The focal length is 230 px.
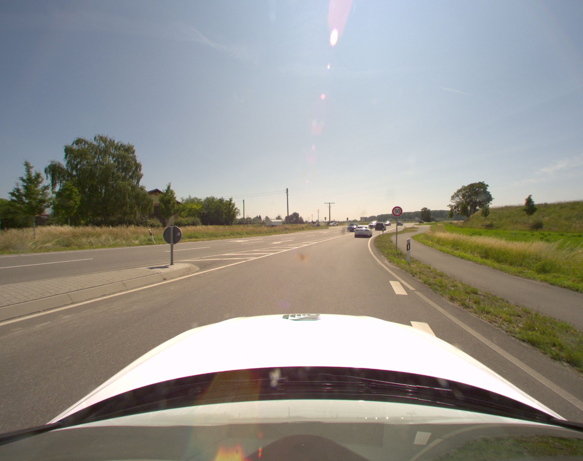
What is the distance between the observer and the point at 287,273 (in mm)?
7371

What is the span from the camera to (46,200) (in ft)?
56.0

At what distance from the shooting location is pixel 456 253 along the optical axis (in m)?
13.6

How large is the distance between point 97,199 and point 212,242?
2956 centimetres

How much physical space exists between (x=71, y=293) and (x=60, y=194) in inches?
1120

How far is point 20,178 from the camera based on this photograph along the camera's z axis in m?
16.5

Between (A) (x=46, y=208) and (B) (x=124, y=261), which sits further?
(A) (x=46, y=208)

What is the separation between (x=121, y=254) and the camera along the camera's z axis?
1140 centimetres

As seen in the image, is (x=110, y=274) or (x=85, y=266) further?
(x=85, y=266)

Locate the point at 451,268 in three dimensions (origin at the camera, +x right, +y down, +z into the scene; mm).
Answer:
(6431, 1517, 9087)

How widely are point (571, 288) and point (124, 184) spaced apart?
46184 mm

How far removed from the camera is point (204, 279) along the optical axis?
660cm

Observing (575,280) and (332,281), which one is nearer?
(332,281)

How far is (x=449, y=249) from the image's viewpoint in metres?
15.3

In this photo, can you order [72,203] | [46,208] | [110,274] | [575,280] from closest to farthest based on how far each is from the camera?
1. [110,274]
2. [575,280]
3. [46,208]
4. [72,203]

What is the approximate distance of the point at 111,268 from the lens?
7.93 metres

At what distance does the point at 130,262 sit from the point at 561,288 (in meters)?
14.1

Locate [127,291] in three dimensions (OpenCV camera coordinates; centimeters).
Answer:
(-370, 135, 534)

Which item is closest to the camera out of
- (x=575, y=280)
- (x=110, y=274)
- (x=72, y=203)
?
(x=110, y=274)

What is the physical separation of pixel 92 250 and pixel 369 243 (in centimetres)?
1859

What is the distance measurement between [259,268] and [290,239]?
14707 mm

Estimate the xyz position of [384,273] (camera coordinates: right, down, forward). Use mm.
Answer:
(3003, 1381, 7367)

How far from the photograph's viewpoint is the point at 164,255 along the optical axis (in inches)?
442
